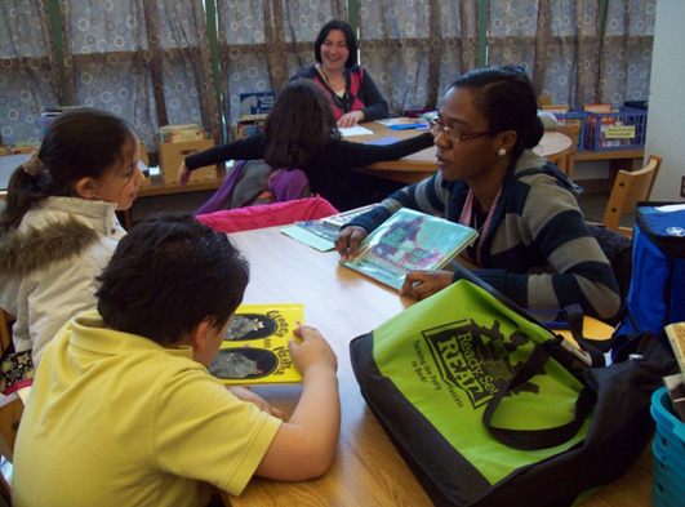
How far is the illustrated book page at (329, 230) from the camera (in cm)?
200.2
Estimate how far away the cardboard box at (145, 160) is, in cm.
384.4
